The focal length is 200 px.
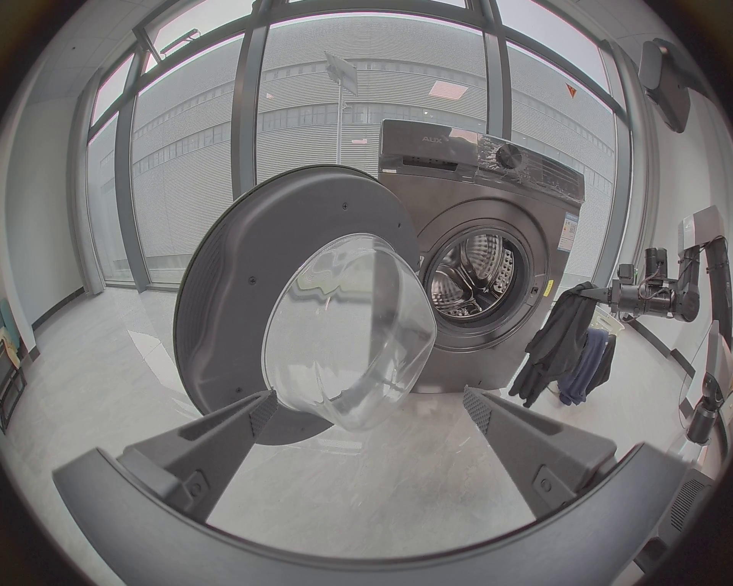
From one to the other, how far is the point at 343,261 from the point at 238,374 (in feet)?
0.552

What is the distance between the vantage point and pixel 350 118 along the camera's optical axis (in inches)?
36.18

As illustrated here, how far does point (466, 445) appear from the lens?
50.8 centimetres

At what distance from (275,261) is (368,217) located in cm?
13.9

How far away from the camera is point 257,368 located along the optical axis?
0.191m

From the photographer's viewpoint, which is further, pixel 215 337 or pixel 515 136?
pixel 515 136

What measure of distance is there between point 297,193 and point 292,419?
0.291 m

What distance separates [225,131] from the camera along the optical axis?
81.9 cm

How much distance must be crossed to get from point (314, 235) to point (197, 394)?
19.7 centimetres

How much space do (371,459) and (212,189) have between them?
162.1 centimetres

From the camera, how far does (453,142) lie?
33.9cm

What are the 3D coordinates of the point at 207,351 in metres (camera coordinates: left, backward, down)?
(0.140, -0.143, 0.052)

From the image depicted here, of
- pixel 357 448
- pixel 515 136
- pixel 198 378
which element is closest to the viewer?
pixel 198 378

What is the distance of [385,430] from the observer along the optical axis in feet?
1.876

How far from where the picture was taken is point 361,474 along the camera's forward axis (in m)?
0.442

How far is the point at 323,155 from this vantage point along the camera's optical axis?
40.24 inches

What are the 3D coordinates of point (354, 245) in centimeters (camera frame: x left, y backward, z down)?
(1.4, -24.3, -5.9)

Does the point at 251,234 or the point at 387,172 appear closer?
the point at 251,234

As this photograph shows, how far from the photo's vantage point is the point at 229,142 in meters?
0.849

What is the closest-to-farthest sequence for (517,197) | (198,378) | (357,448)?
(198,378), (517,197), (357,448)

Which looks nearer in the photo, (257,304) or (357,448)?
(257,304)

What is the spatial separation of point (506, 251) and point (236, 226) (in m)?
0.642

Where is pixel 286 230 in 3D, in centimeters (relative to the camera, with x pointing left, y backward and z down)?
(7.3, -17.1, -5.8)
